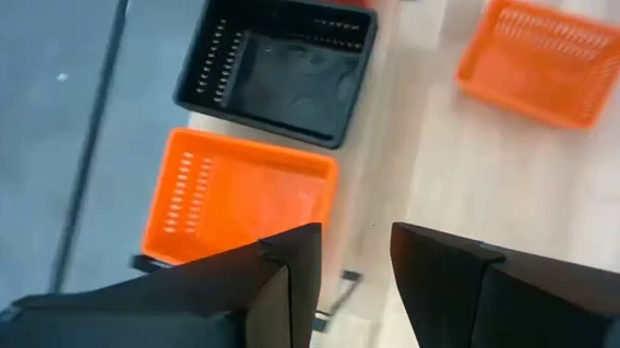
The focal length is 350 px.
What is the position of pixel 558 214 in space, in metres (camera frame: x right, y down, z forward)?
(0.291, 0.047, 0.397)

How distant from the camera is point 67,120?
64.50 inches

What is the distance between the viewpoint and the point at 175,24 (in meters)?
1.557

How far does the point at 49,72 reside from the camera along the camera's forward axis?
171.5 centimetres

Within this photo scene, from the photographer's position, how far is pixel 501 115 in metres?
0.433

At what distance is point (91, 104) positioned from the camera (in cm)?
161.4

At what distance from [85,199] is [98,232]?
166 millimetres

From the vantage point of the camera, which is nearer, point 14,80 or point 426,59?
point 426,59

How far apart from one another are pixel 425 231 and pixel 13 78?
228.8 cm

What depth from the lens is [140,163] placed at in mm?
1483

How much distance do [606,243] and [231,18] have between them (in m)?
0.507

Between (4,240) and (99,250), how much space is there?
0.532 m

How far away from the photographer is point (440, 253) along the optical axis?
0.253 feet

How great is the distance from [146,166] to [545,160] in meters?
1.423

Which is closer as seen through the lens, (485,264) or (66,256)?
(485,264)

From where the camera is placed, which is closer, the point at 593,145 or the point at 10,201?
the point at 593,145

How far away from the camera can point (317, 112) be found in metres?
0.403

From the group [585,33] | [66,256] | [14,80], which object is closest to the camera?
[585,33]

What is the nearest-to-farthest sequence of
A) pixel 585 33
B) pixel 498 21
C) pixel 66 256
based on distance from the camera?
pixel 585 33
pixel 498 21
pixel 66 256

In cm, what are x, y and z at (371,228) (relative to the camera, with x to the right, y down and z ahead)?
(8.0, 7.1, 45.5)

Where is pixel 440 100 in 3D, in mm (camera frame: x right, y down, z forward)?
(171, -96, 457)

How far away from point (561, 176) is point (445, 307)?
429 mm

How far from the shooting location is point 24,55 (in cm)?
178.3
